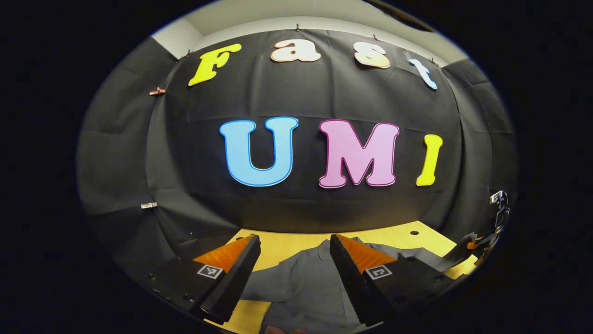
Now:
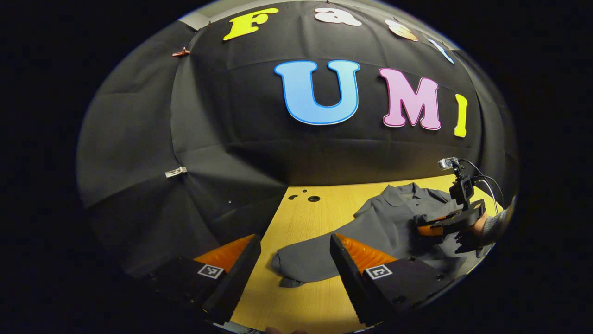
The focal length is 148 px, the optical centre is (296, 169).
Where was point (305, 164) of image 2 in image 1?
[248, 214]
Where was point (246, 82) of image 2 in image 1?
[201, 139]
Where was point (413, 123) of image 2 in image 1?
[356, 182]
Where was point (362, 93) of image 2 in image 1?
[298, 154]
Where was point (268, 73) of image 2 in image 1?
[215, 132]
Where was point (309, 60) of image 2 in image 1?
[249, 118]
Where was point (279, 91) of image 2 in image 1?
[223, 151]
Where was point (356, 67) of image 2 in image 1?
[295, 123]
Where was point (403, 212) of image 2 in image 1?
[324, 270]
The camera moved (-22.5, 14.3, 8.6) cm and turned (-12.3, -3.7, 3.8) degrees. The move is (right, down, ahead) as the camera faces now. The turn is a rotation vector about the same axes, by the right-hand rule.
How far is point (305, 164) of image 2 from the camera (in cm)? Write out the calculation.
Same point in image 1: (248, 214)
Lens distortion: too large to triangulate
Depth ≈ 66.3 cm
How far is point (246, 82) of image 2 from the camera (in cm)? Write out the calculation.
Same point in image 1: (201, 139)
Lens distortion: too large to triangulate
Depth ≈ 47.9 cm
